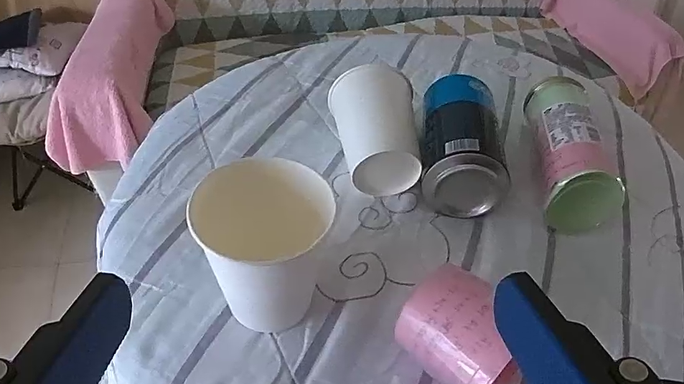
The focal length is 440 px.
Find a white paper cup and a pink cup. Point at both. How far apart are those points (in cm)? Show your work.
White paper cup: at (369, 99), depth ≈ 32.6 cm
Pink cup: at (445, 326), depth ≈ 19.5 cm
Difference across the image ≈ 12.4 cm
Depth difference = 32.6 - 19.5 = 13.1 cm
Total distance = sqrt(difference across the image^2 + depth difference^2) = sqrt(12.4^2 + 13.1^2) = 18.0 cm
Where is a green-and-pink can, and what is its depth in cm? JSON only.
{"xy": [584, 190], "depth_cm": 26.4}
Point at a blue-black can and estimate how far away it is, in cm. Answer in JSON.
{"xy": [464, 167], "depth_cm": 28.0}
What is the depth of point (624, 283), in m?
0.25
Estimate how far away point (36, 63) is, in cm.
104.4
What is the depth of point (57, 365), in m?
0.07
